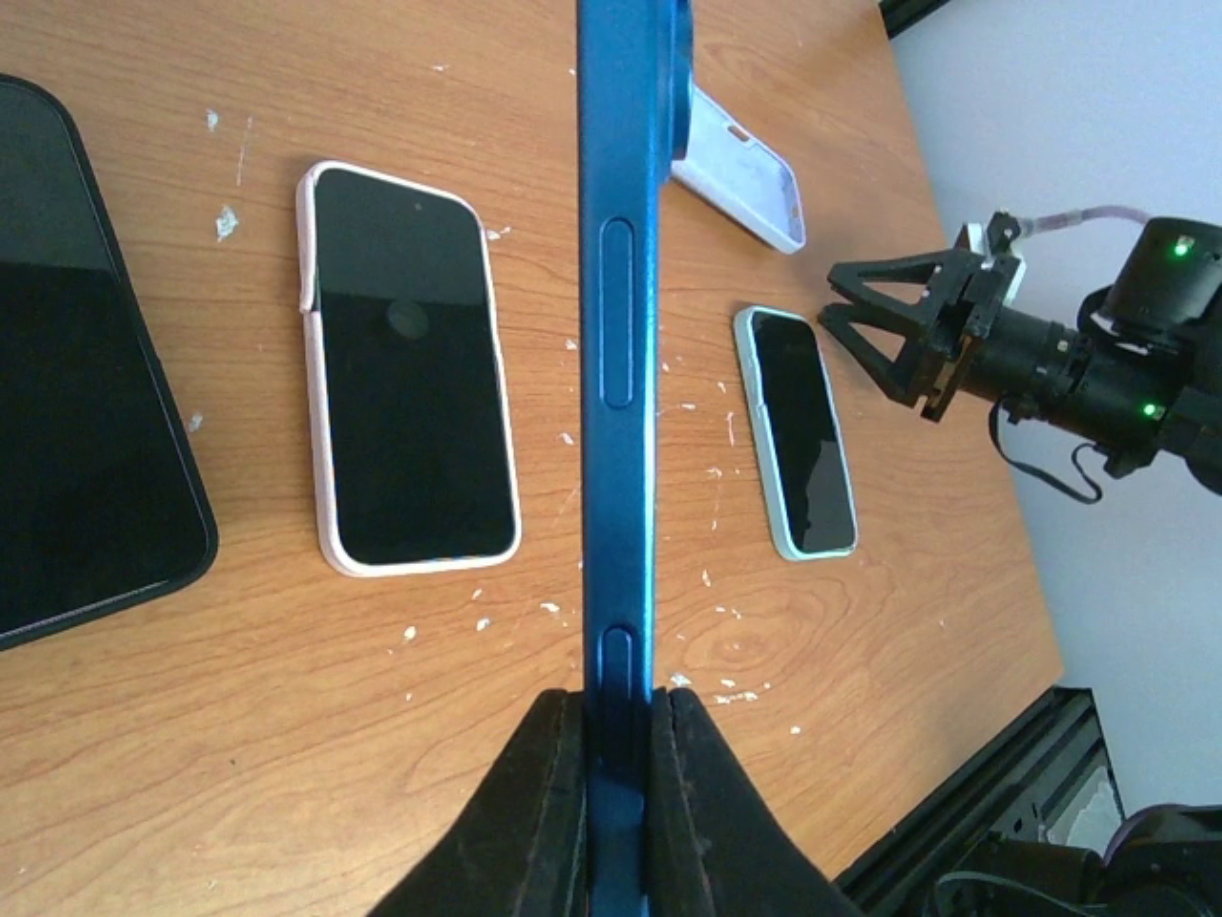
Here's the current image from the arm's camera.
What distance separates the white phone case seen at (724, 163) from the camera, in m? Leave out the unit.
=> 0.467
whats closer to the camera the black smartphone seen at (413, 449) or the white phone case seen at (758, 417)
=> black smartphone
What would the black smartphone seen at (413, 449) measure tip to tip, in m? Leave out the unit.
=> 0.151
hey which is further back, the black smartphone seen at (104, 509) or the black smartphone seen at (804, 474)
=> black smartphone seen at (804, 474)
